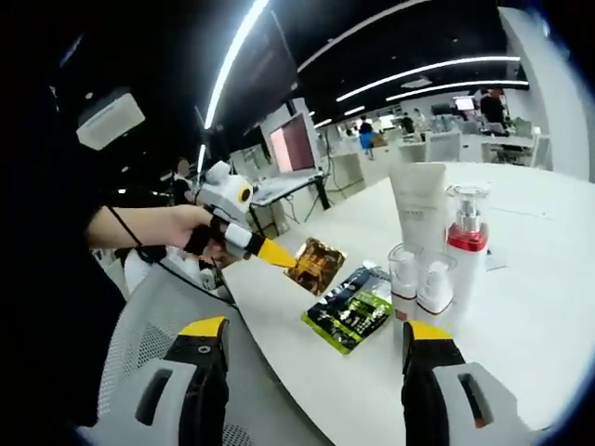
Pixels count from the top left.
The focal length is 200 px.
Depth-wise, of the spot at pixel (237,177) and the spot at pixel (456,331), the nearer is the spot at pixel (456,331).
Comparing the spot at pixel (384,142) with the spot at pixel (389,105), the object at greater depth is the spot at pixel (389,105).
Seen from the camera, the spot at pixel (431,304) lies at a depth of 13 centimetres.
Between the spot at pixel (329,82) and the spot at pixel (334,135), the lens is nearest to the spot at pixel (329,82).
